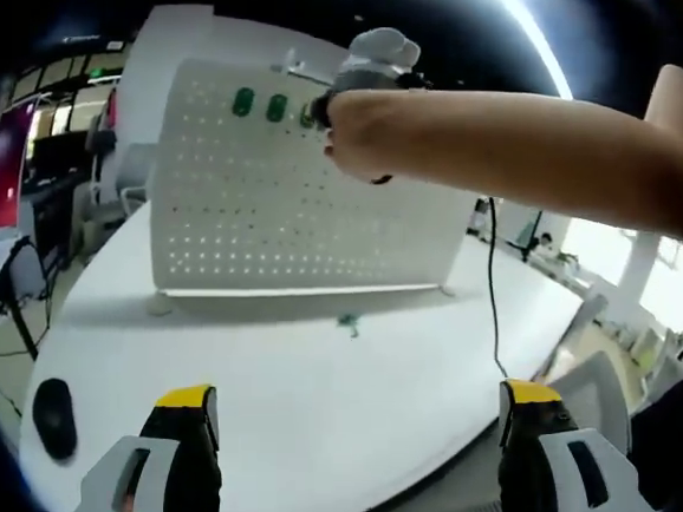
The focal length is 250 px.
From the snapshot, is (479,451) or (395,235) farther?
(395,235)

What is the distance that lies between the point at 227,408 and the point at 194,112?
373 mm

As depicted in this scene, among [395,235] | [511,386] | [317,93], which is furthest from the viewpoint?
[395,235]

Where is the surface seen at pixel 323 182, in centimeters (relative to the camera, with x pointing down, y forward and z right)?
(-12.1, 40.2, -3.1)

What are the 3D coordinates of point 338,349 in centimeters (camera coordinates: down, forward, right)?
(13.9, 35.5, -0.5)

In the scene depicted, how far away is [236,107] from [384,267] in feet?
1.405

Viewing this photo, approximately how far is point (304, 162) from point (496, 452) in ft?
1.646

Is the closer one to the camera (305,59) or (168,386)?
(168,386)

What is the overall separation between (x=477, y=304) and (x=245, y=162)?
0.664m

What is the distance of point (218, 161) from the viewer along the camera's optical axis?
311 millimetres

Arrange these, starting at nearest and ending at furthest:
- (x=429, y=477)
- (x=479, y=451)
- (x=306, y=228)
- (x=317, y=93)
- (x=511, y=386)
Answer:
1. (x=511, y=386)
2. (x=429, y=477)
3. (x=479, y=451)
4. (x=317, y=93)
5. (x=306, y=228)

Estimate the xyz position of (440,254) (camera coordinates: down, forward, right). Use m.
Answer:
(-0.007, 0.627, 0.259)

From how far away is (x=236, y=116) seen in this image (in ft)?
0.967

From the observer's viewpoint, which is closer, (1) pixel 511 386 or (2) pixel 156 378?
(1) pixel 511 386

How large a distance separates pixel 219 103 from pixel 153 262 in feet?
0.847

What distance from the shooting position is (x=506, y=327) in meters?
0.534

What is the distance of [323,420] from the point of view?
0.233 metres

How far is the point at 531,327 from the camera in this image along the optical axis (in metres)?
0.561

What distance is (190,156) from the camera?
28.9 centimetres

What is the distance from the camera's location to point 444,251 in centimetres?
63.1

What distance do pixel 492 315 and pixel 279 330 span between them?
0.554 meters

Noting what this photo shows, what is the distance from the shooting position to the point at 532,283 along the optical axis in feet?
3.513

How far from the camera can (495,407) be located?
0.907 feet
